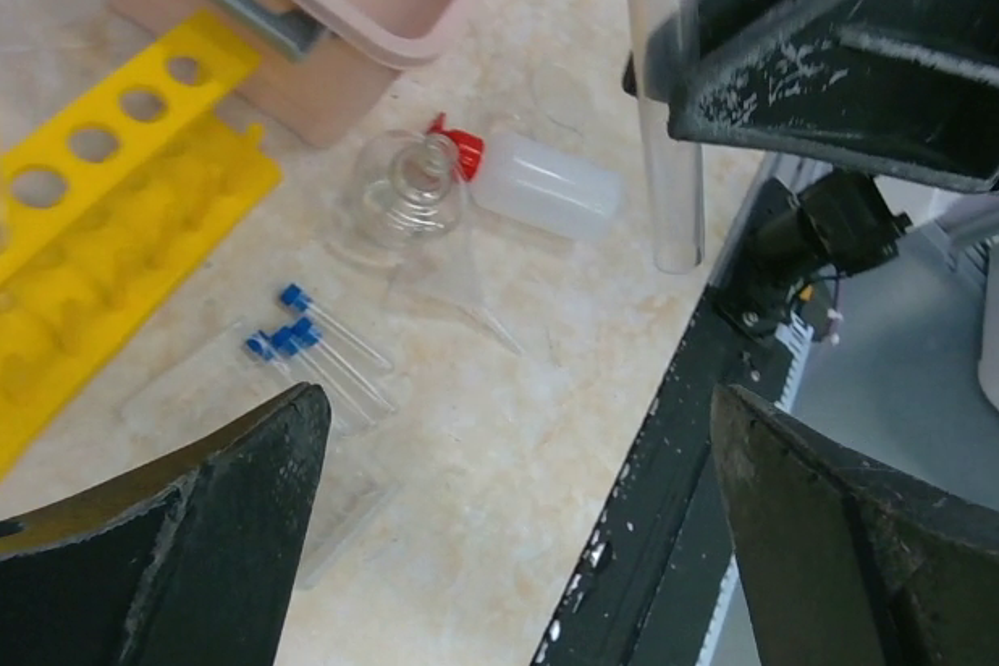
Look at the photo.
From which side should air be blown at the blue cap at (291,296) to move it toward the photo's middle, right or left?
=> Left.
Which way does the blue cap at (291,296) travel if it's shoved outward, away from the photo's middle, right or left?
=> Left.
